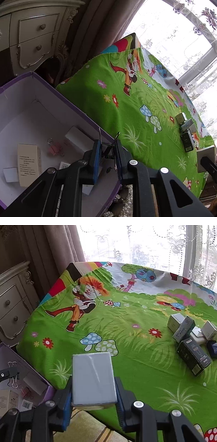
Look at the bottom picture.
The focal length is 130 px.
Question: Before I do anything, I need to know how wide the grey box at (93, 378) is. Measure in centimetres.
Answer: 3.2 centimetres.

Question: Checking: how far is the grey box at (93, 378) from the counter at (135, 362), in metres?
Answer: 0.197 metres.

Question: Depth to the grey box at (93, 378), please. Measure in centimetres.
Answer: 9.7 centimetres.

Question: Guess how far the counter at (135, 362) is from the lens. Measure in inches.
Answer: 10.7 inches.

